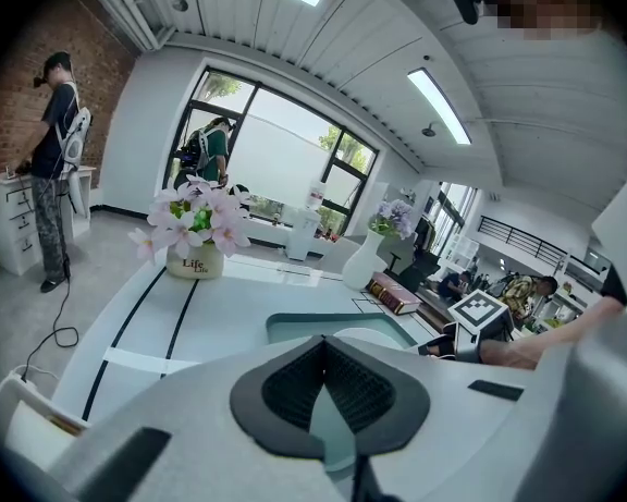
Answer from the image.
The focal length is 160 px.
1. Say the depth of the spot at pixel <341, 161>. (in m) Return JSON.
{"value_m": 2.98}
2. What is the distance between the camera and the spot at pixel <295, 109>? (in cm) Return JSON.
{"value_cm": 235}
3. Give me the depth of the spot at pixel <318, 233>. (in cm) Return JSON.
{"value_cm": 309}
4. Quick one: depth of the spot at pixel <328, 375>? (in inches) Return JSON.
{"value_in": 4}
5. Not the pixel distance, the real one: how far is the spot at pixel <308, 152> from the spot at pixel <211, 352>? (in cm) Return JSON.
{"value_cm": 319}
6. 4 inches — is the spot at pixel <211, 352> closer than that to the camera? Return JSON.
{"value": false}
